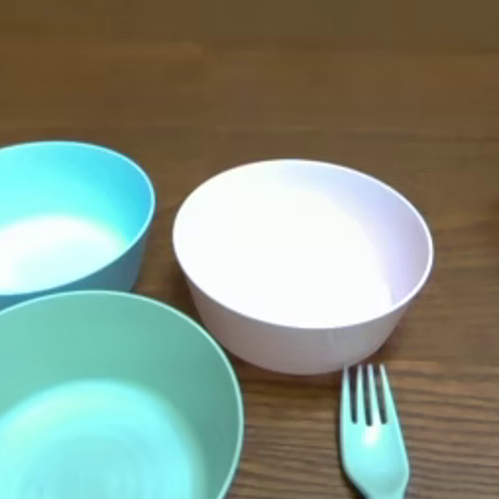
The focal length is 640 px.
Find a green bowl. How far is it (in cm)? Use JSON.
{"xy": [81, 411], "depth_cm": 26.3}
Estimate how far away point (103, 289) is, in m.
0.282
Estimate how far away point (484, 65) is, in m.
0.563
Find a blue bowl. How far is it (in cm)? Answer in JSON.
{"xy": [24, 226], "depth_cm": 36.0}
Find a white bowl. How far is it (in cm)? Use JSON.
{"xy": [303, 242], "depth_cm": 34.4}
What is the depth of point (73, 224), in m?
0.364
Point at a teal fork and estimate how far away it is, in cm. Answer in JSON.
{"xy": [374, 446], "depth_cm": 24.6}
